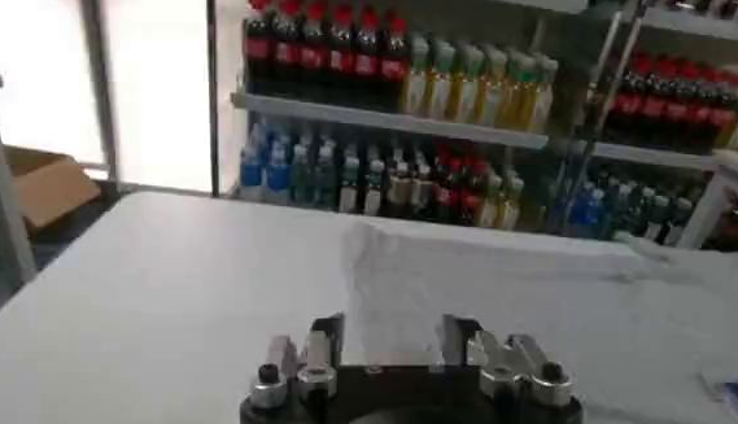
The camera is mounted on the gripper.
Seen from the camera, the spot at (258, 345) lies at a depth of 0.29 metres.
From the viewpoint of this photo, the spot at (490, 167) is 1.34 metres away.
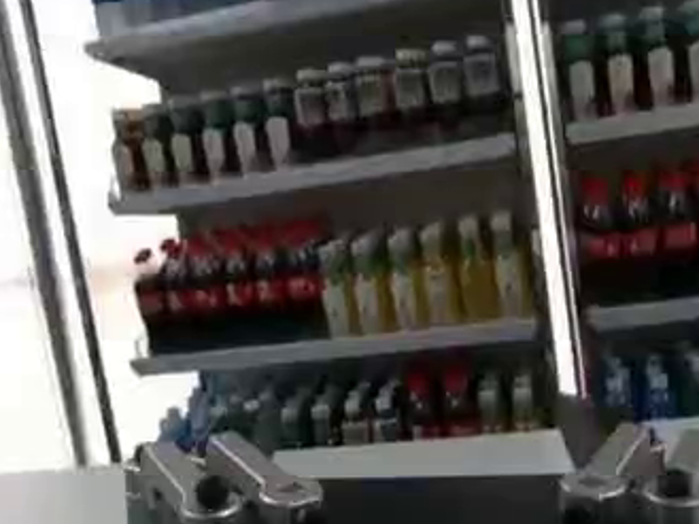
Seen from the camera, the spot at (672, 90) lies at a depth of 1.31 metres.
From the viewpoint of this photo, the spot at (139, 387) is 2.36 metres away.
